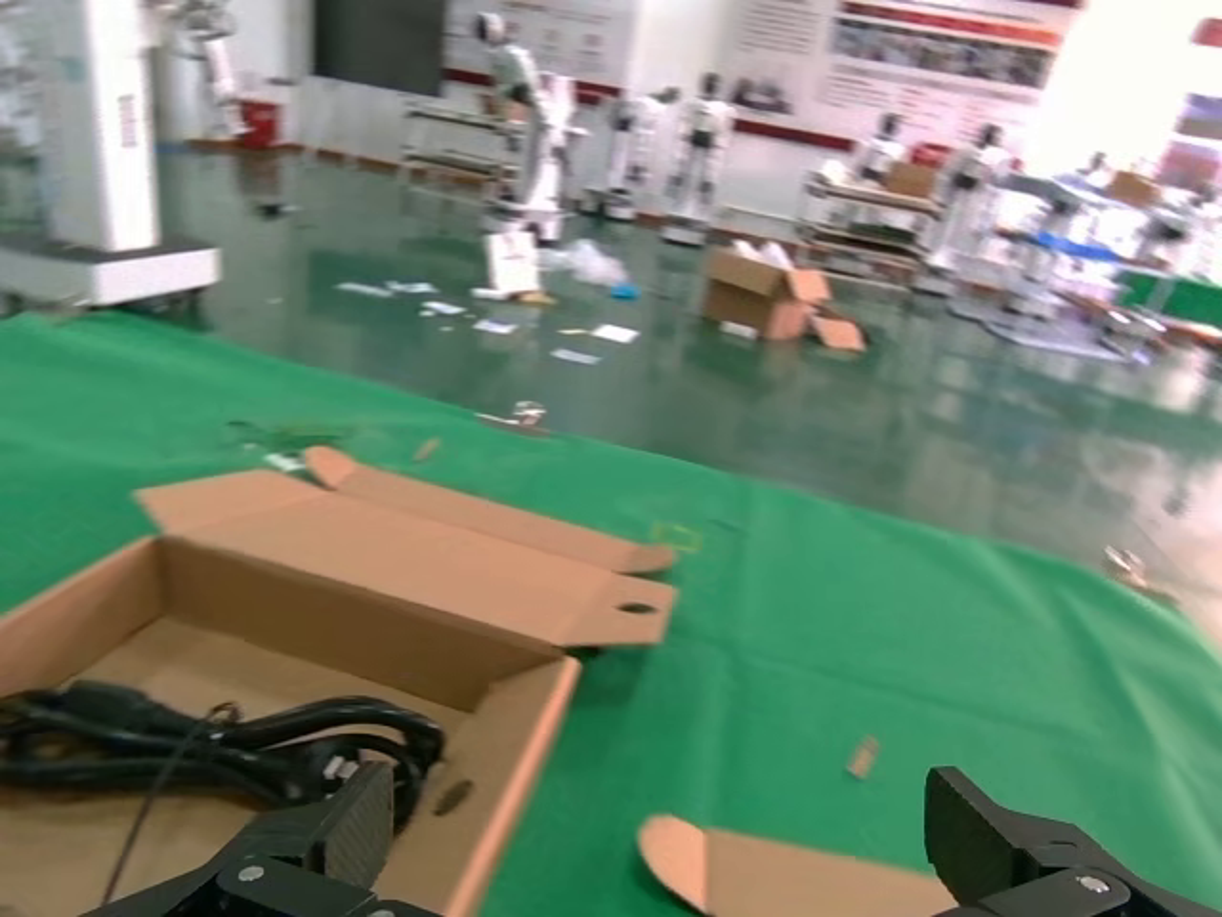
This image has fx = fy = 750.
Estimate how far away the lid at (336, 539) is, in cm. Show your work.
Actual span ≈ 31.7 cm
Edge pixels: (157, 488), (662, 632)
Span in the image = √((662 − 157)² + (632 − 488)²) = 525 px
Distance = focal length × actual span / span in the image = 750 × 31.7 / 525 = 45.3 cm
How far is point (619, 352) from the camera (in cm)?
356.6
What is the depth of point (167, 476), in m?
0.555
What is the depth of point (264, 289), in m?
3.518
